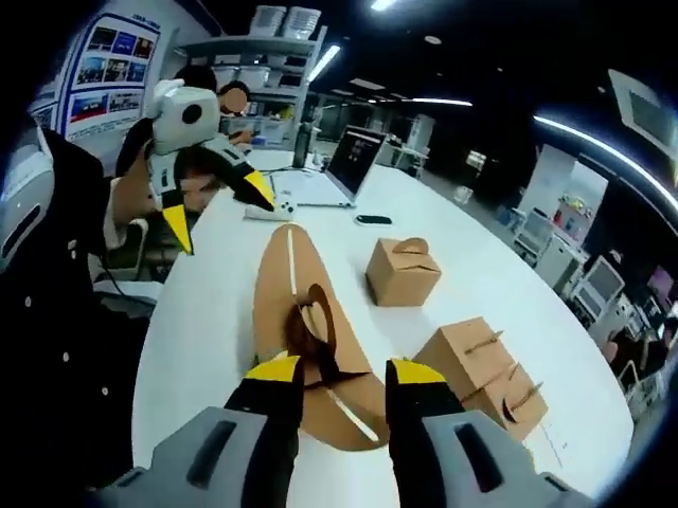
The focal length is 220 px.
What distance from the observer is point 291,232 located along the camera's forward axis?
0.241 metres

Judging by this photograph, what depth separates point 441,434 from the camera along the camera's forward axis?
0.147 feet

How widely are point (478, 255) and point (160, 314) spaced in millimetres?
835

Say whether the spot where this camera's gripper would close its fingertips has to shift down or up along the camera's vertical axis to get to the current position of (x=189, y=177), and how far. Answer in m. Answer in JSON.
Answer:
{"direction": "up", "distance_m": 0.150}

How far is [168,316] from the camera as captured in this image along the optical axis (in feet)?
0.805

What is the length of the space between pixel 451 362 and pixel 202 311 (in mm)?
342

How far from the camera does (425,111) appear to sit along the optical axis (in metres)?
4.562

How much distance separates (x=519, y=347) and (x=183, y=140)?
0.653 m

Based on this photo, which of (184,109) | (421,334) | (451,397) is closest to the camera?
(451,397)

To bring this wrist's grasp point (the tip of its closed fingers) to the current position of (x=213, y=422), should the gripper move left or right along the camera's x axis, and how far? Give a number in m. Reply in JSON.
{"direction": "left", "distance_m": 0.052}

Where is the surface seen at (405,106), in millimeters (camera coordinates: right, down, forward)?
(1597, -3893, 4776)

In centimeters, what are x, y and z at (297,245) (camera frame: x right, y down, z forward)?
(-5.1, -1.1, 24.1)

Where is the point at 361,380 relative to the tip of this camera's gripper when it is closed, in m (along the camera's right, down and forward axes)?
(0.004, 0.052, 0.041)

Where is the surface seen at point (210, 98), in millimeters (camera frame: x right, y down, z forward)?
(-137, -159, 156)

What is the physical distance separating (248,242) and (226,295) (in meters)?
0.157

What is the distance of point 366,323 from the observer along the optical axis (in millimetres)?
337

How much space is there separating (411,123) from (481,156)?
198.4 centimetres

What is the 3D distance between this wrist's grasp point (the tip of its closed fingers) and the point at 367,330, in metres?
0.207

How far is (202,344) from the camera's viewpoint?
23.5cm

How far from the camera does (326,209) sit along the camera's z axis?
668mm

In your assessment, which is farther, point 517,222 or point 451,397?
point 517,222

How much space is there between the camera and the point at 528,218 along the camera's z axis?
7.461 ft

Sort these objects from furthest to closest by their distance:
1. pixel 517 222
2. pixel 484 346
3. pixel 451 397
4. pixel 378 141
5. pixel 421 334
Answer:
pixel 517 222, pixel 378 141, pixel 421 334, pixel 484 346, pixel 451 397

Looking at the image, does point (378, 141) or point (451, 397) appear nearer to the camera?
point (451, 397)

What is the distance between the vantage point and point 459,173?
4566mm

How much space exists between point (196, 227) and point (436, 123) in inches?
229.90
